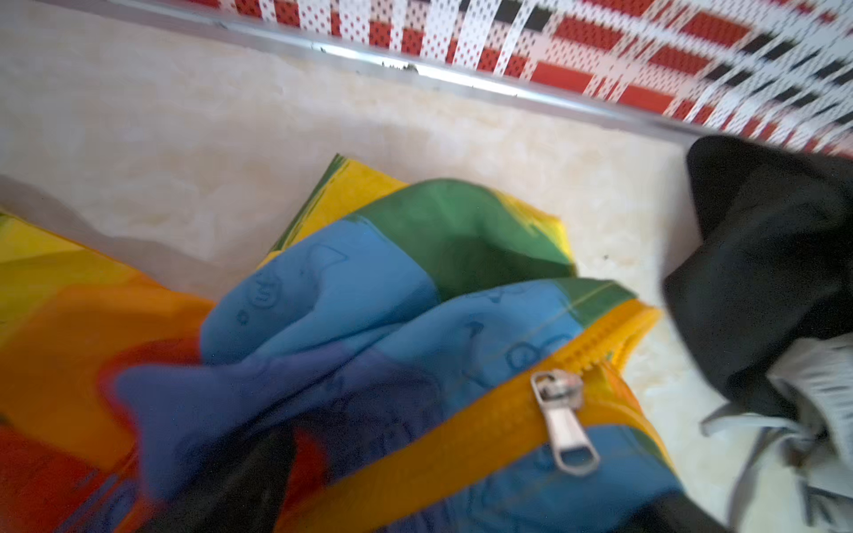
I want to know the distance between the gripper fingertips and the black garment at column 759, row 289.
About 12.1 inches

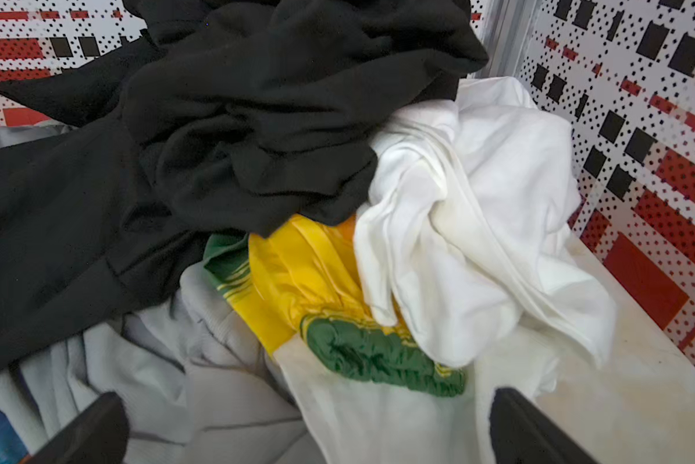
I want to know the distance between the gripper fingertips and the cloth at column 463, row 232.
About 3.7 inches

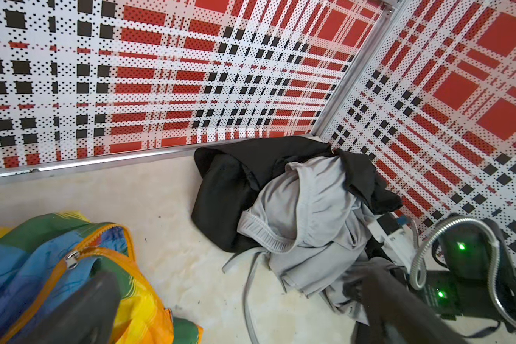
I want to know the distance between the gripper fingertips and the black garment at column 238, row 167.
About 17.5 inches

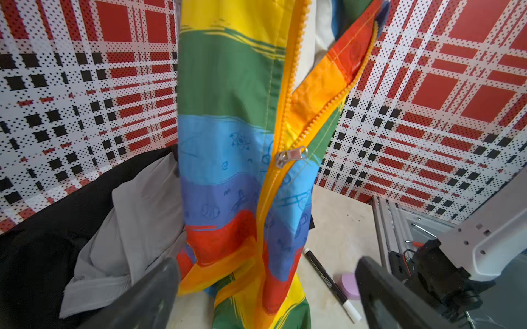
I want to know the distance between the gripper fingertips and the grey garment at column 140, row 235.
About 11.2 inches

